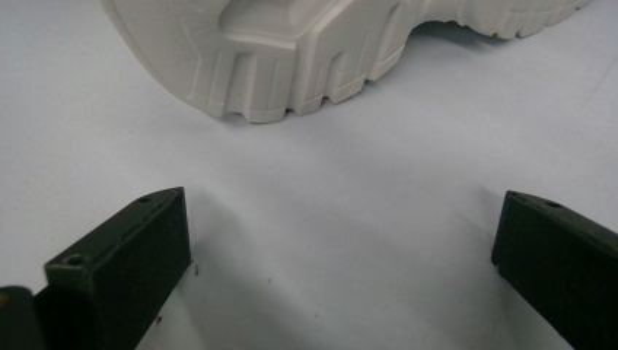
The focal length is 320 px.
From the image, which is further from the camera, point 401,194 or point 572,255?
point 401,194

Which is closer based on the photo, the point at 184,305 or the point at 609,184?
the point at 184,305

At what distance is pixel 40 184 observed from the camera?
4.32 inches

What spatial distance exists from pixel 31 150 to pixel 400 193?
13.4 centimetres

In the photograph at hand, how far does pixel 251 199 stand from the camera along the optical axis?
0.351 ft

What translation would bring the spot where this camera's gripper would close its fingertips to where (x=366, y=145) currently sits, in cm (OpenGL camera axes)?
(1.2, 1.7, -0.3)

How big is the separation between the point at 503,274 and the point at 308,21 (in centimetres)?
8.9

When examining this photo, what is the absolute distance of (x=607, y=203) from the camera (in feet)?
0.34

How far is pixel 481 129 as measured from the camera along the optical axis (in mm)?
119

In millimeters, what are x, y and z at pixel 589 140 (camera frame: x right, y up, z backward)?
(104, 13, -116)

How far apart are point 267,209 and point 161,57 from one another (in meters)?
0.06

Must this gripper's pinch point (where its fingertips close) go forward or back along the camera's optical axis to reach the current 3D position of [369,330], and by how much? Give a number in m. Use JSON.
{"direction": "back", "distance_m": 0.023}

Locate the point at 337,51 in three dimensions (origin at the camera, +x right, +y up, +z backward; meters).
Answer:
(0.010, 0.041, -0.104)

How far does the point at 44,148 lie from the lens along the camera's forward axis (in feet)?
0.38

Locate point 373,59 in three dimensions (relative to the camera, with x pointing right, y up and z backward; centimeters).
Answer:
(2.4, 4.2, -11.4)

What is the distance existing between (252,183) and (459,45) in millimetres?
108

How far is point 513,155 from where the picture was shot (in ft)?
0.37

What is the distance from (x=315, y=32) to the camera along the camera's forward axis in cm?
9.6

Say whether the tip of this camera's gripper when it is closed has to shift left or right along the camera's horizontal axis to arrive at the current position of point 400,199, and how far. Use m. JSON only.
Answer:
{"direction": "right", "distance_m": 0.022}

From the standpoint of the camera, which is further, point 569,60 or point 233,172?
point 569,60

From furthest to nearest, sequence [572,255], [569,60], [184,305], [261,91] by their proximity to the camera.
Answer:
[569,60]
[261,91]
[184,305]
[572,255]

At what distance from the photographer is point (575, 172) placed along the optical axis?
0.11 metres

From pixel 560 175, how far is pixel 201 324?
4.84 inches

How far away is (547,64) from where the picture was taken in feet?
0.44

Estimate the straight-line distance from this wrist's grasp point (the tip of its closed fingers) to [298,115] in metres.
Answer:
0.03

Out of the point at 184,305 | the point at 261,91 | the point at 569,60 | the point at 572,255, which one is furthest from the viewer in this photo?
the point at 569,60

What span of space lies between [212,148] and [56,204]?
5.5 centimetres
